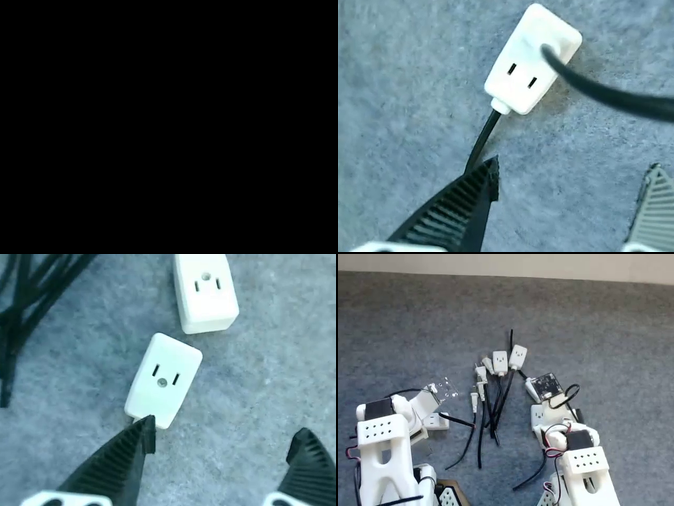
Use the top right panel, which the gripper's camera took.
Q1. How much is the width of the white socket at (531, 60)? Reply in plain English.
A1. 32 millimeters, roughly.

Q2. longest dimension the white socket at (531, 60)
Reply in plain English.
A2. Approximately 60 millimeters.

